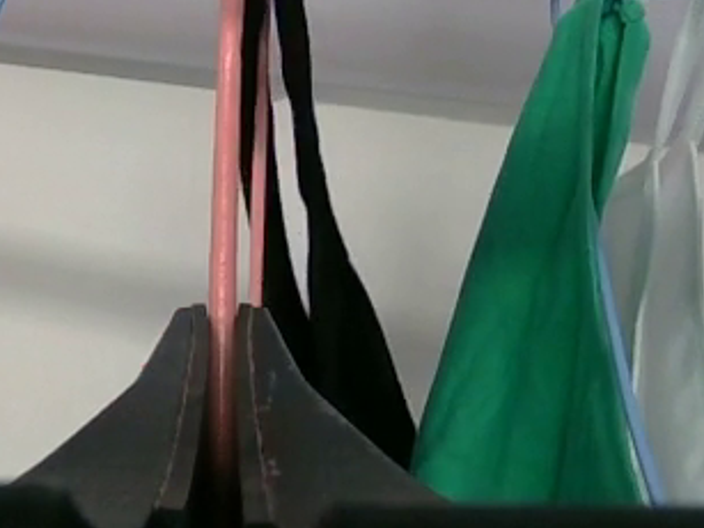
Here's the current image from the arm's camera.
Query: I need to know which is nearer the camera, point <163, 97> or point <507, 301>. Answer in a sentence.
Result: Between point <507, 301> and point <163, 97>, the nearer to the camera turns out to be point <507, 301>.
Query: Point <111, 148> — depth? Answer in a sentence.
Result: Measured from the camera, point <111, 148> is 67.1 cm away.
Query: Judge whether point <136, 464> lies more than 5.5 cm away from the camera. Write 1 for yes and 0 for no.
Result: 1
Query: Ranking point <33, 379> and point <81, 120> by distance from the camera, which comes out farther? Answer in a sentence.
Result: Seen from the camera, of point <33, 379> and point <81, 120> the further one is point <81, 120>.
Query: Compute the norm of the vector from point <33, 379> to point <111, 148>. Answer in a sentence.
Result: As the crow flies, point <33, 379> to point <111, 148> is 19.4 cm.
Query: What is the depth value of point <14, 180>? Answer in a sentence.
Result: The depth of point <14, 180> is 65.5 cm.
